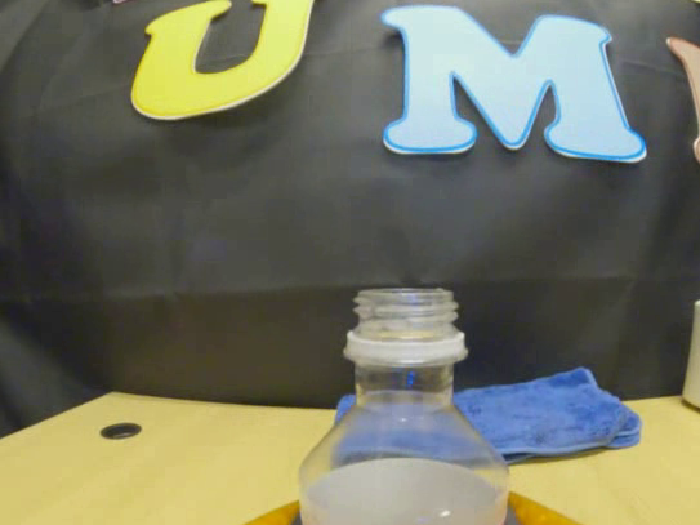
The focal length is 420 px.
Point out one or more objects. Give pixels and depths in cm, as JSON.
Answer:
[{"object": "folded blue towel", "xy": [553, 413], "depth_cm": 44.0}, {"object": "table", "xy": [83, 493], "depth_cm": 30.4}]

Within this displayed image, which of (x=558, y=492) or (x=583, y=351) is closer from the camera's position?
(x=558, y=492)

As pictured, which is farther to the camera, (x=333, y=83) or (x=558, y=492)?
(x=333, y=83)

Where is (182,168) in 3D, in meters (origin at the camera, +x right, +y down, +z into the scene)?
(-0.269, -0.177, 0.611)

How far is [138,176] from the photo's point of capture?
623 millimetres

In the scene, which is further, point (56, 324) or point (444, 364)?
point (56, 324)

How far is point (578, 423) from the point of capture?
1.323ft

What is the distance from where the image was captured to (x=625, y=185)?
512 mm

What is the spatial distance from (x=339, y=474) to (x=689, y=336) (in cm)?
67.4

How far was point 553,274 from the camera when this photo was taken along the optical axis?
52.0cm

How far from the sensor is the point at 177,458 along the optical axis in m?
0.416

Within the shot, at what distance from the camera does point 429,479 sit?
0.286 ft

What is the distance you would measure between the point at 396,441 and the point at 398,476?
1.1cm

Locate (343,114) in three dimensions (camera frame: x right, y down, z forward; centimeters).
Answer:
(-1.4, -25.0, 57.6)

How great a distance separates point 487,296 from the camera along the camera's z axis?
0.534 metres

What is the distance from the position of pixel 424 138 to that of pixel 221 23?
478mm

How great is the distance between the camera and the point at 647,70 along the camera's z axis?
0.510m

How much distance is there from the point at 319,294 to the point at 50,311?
552 millimetres
